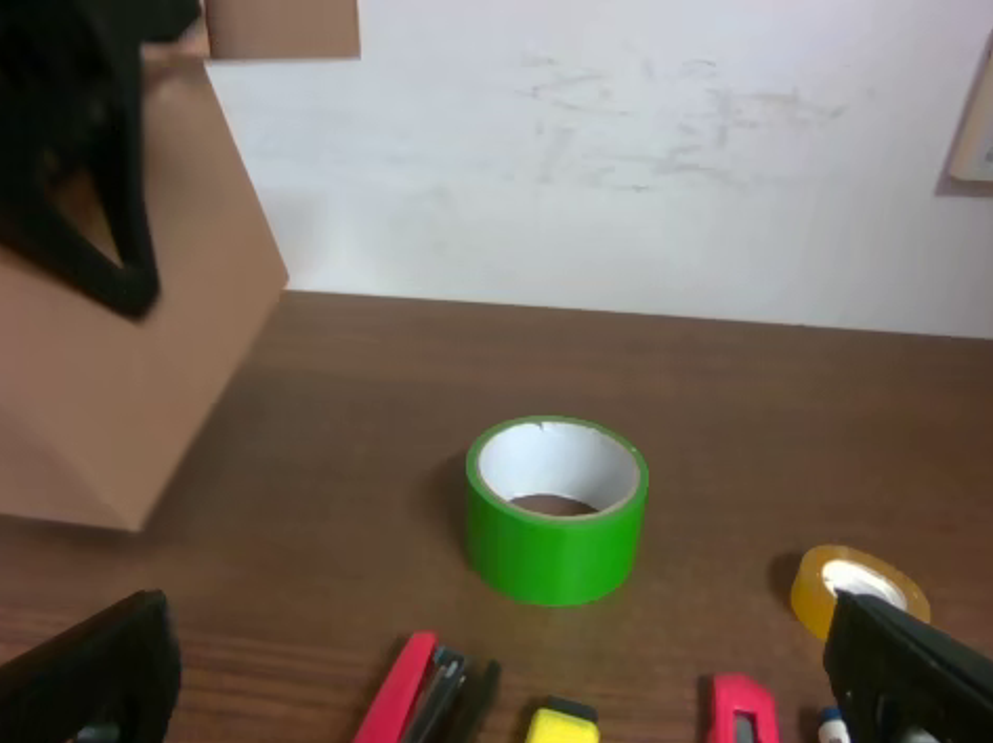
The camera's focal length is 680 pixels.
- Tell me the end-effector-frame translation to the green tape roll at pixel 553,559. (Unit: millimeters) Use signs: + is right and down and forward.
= [19, 129, 170]
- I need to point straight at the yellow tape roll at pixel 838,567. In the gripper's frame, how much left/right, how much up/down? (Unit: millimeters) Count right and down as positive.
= [158, 148]
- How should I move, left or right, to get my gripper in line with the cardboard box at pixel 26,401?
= left
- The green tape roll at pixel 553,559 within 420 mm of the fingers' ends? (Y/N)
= Y.
